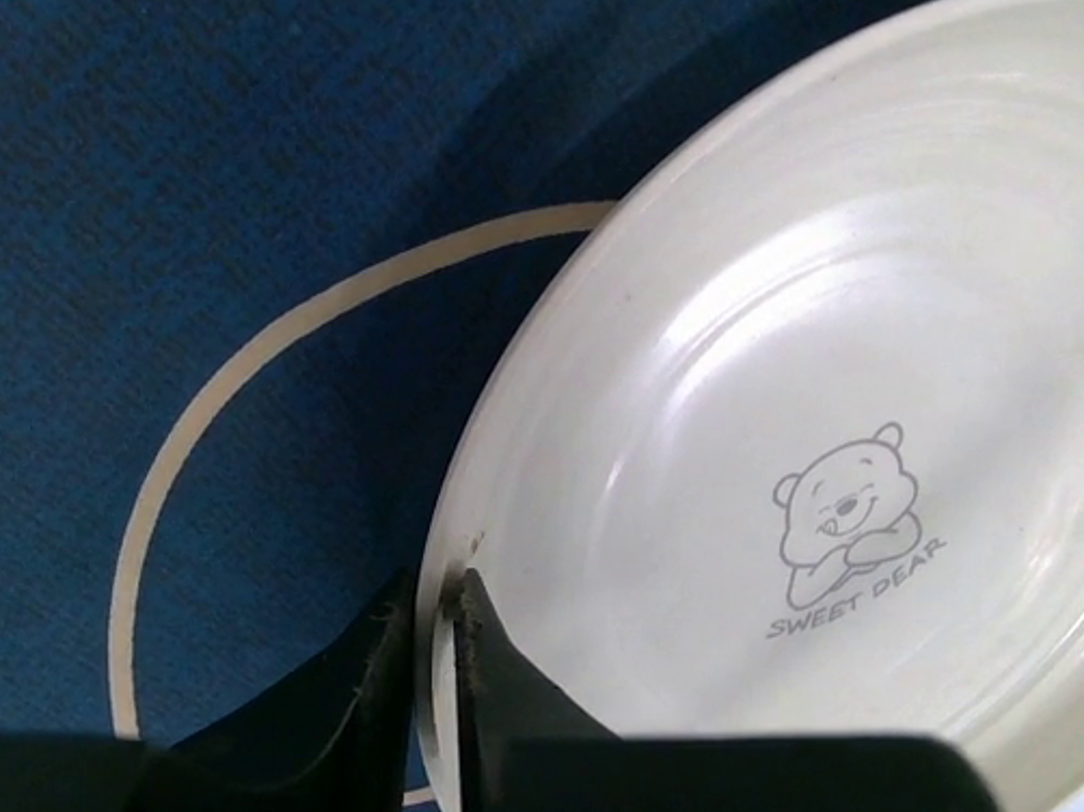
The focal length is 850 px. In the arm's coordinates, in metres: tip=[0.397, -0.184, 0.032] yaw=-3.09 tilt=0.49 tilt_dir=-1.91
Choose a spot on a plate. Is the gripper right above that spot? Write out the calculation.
Plate: pixel (804, 469)
Where the gripper would land: (419, 543)
Gap right in the picture ≈ 0.078 m
Gap up in the picture ≈ 0.011 m
Picture right, in the arm's axes = (cos(yaw), sin(yaw)) = (cos(-3.09), sin(-3.09)) = (-0.999, -0.052)
Picture up, in the arm's axes = (-sin(yaw), cos(yaw)) = (0.052, -0.999)
Move = gap right × picture right + gap up × picture up = 0.078 × (-0.999, -0.052) + 0.011 × (0.052, -0.999) = (-0.077, -0.015) m
Goal = tip + move = (0.397, -0.184) + (-0.077, -0.015) = (0.320, -0.199) m
Length of the move = √((-0.077)² + (-0.015)²) = 0.078 m
Lined up (within 0.02 m)? 0.078 ≥ 0.02, so no
